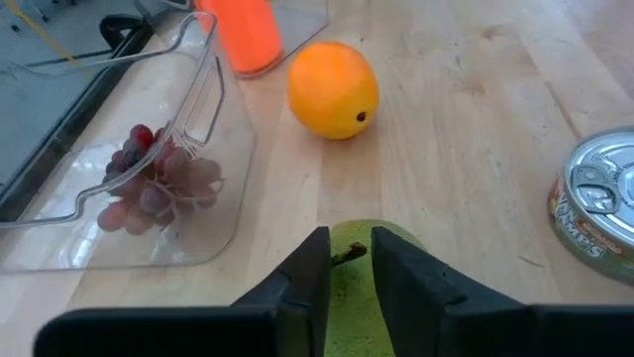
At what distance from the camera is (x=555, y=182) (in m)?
0.195

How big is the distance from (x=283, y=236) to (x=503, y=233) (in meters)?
0.142

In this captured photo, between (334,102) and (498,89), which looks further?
(498,89)

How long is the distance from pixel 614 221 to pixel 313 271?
16.8cm

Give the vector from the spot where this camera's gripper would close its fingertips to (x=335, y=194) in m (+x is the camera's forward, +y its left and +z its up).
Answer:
(0.131, -0.002, 0.009)

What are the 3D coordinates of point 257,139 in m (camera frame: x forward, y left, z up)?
(0.298, 0.058, 0.040)

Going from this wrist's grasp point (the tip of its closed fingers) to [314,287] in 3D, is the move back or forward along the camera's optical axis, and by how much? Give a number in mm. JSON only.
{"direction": "back", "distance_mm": 43}

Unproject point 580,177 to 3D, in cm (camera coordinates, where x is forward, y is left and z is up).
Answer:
(17.3, -14.2, 0.3)

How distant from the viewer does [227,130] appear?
316mm

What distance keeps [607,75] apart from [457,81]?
11.1 centimetres

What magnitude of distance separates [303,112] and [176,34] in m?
0.344

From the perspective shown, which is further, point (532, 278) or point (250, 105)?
point (250, 105)

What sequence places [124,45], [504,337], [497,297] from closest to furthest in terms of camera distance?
[504,337], [497,297], [124,45]

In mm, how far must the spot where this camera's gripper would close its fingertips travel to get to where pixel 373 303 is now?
43

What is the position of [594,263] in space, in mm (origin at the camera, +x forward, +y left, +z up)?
(168, -146, -43)

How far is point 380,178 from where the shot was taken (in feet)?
0.790

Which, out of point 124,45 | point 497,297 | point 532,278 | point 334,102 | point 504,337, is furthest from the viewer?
point 124,45

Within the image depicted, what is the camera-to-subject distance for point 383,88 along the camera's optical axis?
303mm

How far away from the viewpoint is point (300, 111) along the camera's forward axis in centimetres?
24.6

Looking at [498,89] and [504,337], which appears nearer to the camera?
[504,337]

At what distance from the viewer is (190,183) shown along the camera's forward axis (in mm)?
206

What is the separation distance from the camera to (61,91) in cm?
37.5

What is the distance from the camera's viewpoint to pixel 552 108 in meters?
0.244

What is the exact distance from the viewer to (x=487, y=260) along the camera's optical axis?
0.613ft

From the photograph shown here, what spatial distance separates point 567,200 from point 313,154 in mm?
174

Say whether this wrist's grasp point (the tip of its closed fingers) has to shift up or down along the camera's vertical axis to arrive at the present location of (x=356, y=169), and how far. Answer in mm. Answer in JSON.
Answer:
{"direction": "up", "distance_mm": 29}

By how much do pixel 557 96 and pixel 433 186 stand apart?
0.428 ft
